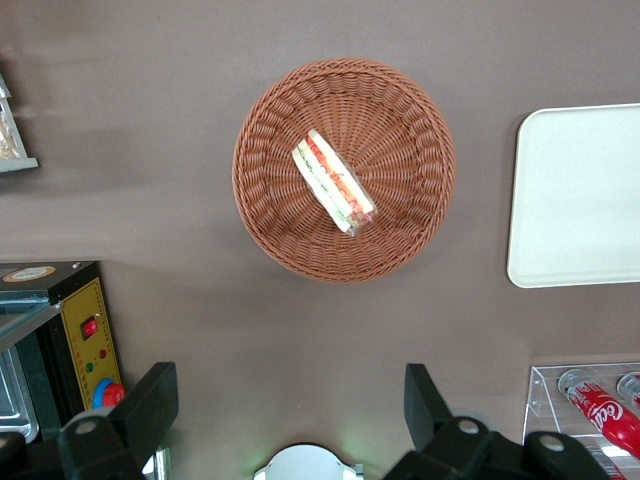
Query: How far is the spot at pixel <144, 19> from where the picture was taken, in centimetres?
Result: That's 50.8 centimetres.
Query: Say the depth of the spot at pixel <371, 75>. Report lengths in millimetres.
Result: Roughly 475 millimetres.
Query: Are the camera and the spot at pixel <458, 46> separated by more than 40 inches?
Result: No
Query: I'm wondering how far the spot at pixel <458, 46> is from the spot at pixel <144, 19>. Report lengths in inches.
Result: About 16.5 inches.
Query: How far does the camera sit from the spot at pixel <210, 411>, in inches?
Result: Looks like 26.8 inches.
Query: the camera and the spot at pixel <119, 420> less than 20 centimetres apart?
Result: Yes
